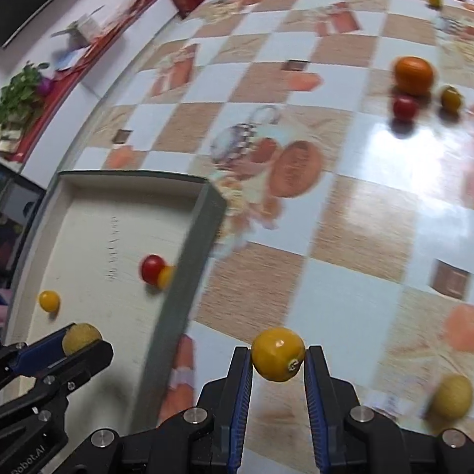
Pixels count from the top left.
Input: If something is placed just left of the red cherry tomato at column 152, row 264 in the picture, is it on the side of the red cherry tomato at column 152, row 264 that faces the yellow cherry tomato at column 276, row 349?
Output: No
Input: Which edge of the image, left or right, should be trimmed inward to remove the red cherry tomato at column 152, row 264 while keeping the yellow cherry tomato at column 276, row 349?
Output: Left
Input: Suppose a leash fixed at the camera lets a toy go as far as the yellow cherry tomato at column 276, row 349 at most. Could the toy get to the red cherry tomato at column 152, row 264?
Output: No
